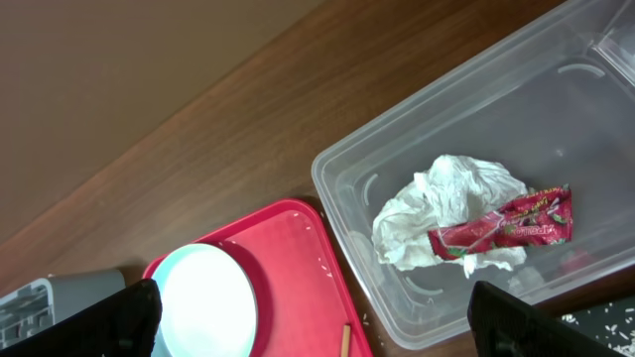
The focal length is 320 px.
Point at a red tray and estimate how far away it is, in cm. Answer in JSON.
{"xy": [274, 241], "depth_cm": 41.8}
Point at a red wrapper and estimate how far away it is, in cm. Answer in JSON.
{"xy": [532, 222], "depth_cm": 29.3}
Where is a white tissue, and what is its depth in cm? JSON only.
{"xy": [466, 186], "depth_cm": 31.9}
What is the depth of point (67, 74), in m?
0.387
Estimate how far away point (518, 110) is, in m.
0.343
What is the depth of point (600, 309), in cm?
28.9
